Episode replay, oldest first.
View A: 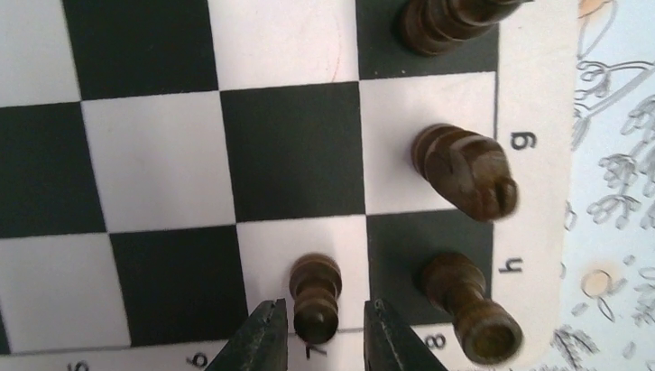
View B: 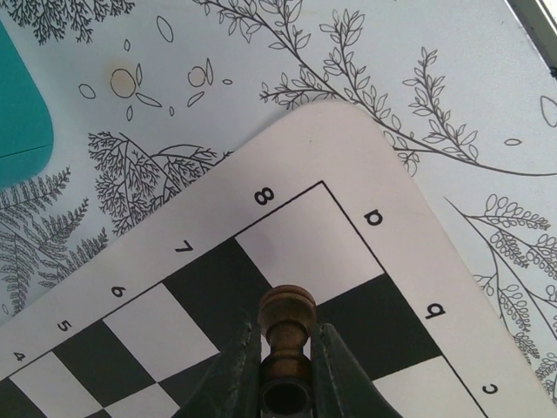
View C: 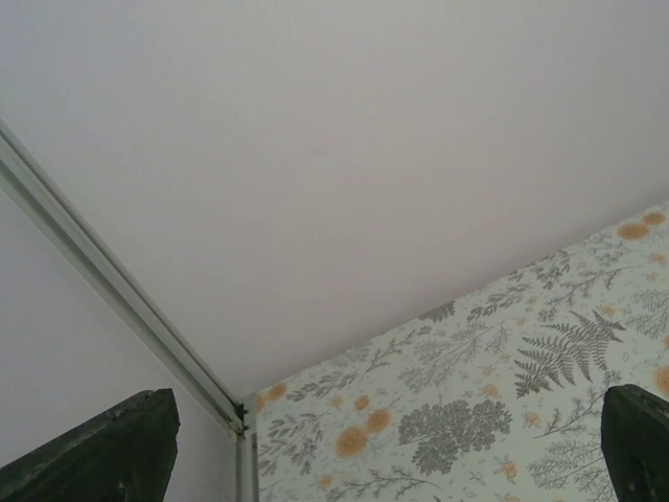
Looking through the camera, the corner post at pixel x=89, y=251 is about 54 centimetres away.
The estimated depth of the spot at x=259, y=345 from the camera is 66 centimetres.
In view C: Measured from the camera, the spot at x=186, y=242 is 57 centimetres away.
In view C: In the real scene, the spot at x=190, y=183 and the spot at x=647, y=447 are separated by 53 centimetres, point to point.
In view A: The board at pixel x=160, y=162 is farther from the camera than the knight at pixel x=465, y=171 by 3 centimetres.
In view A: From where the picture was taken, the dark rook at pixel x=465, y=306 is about 9 centimetres away.
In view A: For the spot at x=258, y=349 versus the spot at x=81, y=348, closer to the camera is the spot at x=258, y=349.
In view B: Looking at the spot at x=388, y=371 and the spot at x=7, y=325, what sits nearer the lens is the spot at x=388, y=371.
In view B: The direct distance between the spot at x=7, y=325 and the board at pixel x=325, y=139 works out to 17 centimetres.
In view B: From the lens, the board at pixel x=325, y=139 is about 11 centimetres away.
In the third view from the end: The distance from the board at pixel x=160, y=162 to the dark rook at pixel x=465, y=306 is 9 centimetres.
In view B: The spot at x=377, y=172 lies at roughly 11 centimetres from the camera.
